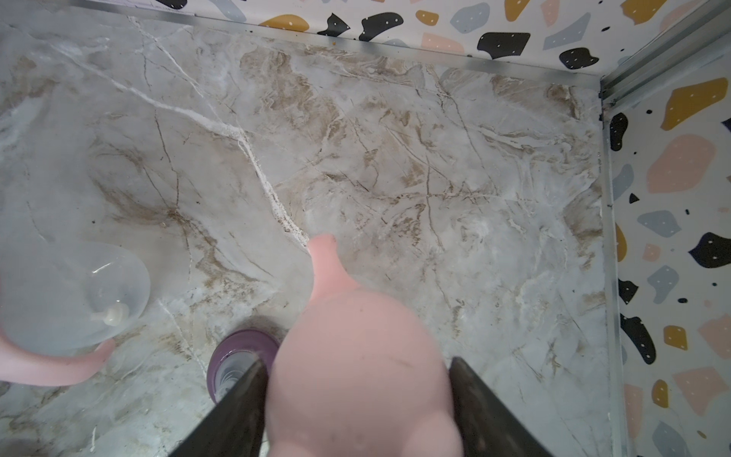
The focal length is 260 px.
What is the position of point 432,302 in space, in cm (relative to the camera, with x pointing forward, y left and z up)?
(26.4, -7.4, -7.3)

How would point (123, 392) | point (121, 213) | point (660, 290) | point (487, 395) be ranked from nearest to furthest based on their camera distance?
point (487, 395) → point (123, 392) → point (121, 213) → point (660, 290)

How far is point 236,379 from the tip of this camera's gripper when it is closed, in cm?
16.4

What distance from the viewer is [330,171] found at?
0.904ft

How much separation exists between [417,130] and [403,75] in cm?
6.5

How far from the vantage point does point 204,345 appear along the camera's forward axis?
24.3cm

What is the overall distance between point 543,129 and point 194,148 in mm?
393

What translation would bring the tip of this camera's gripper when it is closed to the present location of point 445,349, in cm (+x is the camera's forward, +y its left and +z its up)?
(16.3, -8.5, -6.4)

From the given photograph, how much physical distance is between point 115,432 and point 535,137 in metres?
0.508

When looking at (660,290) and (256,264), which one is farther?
(660,290)

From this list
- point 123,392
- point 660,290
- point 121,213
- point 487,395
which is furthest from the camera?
point 660,290

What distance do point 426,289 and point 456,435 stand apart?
197 mm

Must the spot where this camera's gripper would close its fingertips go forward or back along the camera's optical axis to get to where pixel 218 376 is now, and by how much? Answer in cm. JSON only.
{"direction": "forward", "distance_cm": 12.1}

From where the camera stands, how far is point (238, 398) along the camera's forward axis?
7.4 centimetres

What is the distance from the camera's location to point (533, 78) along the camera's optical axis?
0.320 m

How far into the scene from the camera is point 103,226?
251 mm

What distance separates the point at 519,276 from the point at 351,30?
0.332 metres

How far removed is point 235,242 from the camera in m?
0.258

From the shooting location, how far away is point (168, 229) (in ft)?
0.838

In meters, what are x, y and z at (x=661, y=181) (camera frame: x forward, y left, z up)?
(0.299, -0.354, 0.050)

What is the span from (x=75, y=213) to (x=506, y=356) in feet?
1.480

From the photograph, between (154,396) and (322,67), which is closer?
(154,396)

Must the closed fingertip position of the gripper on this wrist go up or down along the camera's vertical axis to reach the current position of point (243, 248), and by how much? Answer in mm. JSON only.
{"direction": "up", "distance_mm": 30}

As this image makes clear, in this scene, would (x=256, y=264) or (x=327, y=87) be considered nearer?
(x=256, y=264)

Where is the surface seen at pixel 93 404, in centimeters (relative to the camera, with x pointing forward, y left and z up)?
(22.9, 24.0, -14.9)

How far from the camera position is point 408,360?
7.8cm

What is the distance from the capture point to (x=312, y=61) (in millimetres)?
293
